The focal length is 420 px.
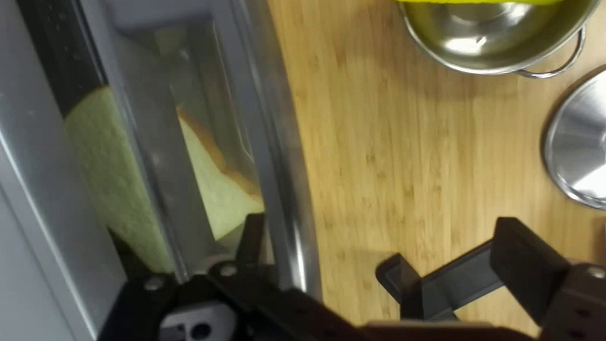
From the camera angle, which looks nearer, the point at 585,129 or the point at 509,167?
the point at 585,129

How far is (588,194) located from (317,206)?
0.735 feet

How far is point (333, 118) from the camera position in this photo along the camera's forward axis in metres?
0.362

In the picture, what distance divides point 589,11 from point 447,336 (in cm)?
24.8

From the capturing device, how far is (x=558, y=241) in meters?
0.356

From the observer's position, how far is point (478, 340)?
0.091 meters

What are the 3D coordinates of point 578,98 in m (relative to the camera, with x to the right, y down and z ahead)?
(0.204, -0.053, 0.308)

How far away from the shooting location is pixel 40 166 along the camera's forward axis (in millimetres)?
159

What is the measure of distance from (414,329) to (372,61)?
0.275 metres

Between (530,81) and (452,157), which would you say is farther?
(452,157)

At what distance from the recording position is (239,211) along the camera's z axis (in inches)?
11.49

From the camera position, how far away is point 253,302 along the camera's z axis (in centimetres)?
9.6

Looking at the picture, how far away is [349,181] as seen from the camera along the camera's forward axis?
1.247 ft

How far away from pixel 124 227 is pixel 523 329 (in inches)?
14.68

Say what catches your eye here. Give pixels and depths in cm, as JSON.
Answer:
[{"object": "lid", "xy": [601, 138], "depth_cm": 31.3}]

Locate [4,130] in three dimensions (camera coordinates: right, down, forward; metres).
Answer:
(-0.105, -0.014, 0.148)

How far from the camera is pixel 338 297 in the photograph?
43.1 cm

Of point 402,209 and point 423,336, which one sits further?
point 402,209
